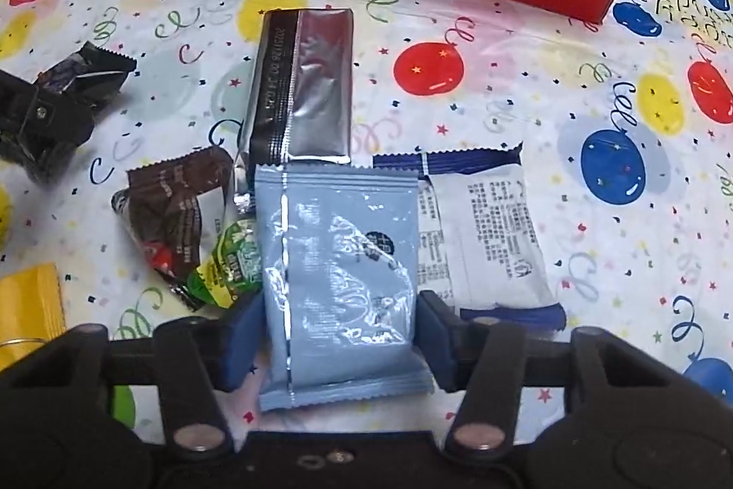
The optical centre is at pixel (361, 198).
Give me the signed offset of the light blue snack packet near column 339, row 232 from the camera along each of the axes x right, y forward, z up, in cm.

(-0.1, 14.8, -1.3)

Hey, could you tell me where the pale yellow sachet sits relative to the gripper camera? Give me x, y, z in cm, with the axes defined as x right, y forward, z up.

(-13.7, 15.3, -5.2)

